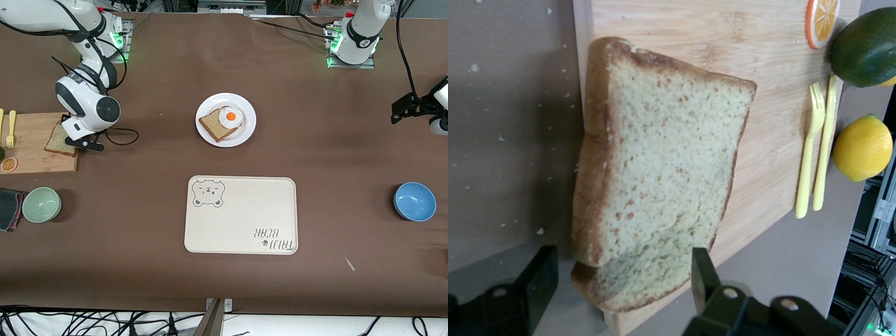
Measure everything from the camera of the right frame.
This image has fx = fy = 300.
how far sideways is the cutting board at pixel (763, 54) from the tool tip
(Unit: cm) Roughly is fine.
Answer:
Right 10 cm.
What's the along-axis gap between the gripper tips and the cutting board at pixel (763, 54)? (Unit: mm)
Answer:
76 mm.
